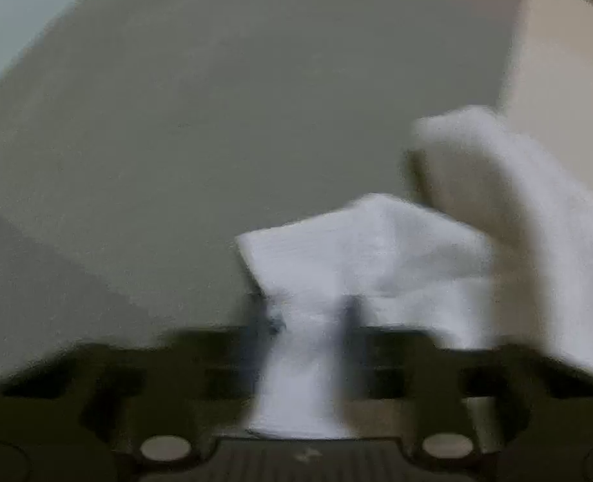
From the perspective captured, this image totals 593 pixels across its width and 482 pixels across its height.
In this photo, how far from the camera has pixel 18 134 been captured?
0.602 feet

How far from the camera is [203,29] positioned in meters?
0.217

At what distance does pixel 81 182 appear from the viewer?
17.7 centimetres

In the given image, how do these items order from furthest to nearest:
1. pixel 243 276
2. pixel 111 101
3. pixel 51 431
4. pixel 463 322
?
1. pixel 111 101
2. pixel 243 276
3. pixel 463 322
4. pixel 51 431

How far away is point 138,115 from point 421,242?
0.127m

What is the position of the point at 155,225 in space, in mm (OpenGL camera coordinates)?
(-52, 5, -172)

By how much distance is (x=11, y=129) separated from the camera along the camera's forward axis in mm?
185

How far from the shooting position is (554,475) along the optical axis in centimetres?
5.5

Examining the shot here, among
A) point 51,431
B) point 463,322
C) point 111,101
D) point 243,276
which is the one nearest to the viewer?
point 51,431

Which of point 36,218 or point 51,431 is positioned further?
point 36,218

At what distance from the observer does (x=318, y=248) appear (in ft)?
0.510

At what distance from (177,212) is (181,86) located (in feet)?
0.208

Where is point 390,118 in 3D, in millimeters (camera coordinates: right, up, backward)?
(41, 53, -202)

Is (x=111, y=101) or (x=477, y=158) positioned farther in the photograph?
(x=111, y=101)

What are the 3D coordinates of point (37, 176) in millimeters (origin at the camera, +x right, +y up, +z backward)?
(-107, 24, -176)

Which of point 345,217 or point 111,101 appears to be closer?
point 345,217

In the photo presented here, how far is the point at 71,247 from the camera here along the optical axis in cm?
16.6

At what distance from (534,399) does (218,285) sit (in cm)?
11.6

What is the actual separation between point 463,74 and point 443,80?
0.042ft

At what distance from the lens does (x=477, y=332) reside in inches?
5.70

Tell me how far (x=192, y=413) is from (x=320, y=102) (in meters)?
0.159

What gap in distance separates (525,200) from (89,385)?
5.31 inches

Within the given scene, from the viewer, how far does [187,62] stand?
0.679 feet
